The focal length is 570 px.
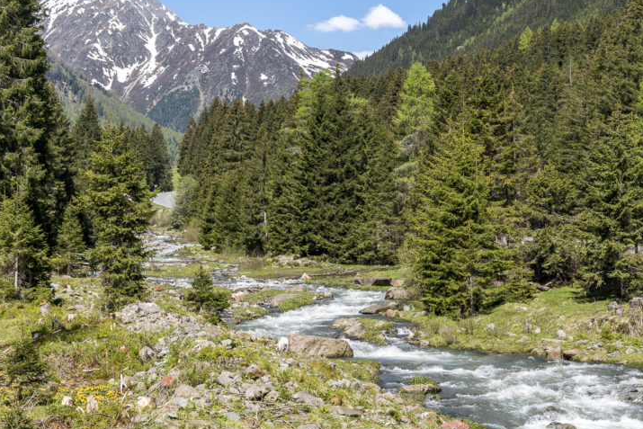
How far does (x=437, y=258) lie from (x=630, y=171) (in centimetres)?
1216

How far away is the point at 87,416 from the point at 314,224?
171 feet

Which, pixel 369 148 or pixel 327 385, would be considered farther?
pixel 369 148

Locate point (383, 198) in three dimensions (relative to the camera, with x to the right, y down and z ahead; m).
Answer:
(6.85, -1.82, 61.96)

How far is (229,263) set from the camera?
67.8m

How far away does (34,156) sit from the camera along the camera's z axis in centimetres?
3876

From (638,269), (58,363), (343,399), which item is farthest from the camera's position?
(638,269)

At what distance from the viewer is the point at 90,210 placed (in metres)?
30.0

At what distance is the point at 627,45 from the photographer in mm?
61721

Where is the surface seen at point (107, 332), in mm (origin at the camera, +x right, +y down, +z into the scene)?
(-8007, 4392, 22738)

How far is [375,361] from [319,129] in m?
44.7

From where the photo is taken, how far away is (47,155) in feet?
143

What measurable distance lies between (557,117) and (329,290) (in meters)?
41.4

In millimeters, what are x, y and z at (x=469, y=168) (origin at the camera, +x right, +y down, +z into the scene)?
(9472, -2931, 35734)

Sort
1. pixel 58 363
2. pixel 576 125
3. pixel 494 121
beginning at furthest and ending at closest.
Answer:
1. pixel 576 125
2. pixel 494 121
3. pixel 58 363

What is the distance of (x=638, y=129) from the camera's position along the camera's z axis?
127 feet

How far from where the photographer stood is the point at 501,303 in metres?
35.4

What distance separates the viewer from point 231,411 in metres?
14.5

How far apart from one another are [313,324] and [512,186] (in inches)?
794

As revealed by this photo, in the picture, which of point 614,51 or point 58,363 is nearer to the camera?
point 58,363

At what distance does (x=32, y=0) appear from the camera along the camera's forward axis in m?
42.6

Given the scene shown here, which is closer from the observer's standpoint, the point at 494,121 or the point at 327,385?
the point at 327,385

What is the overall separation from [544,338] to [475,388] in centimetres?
841
